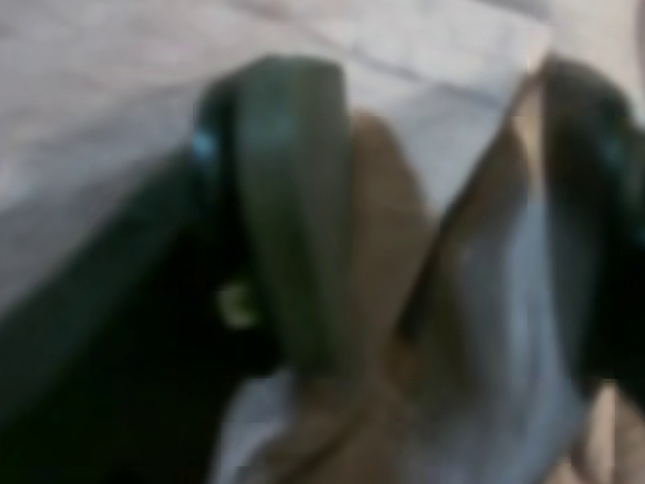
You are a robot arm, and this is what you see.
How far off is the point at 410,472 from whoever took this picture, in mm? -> 106 millimetres.
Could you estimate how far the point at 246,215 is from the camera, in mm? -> I'd estimate 86 millimetres.
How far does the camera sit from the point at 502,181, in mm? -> It's about 106 millimetres away.
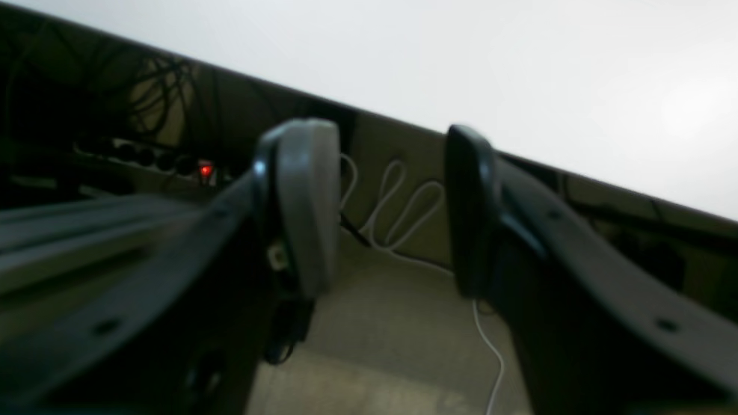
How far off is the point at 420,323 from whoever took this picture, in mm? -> 963 millimetres.
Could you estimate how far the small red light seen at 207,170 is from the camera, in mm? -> I'd estimate 846 millimetres.
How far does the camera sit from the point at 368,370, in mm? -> It's about 979 millimetres away.
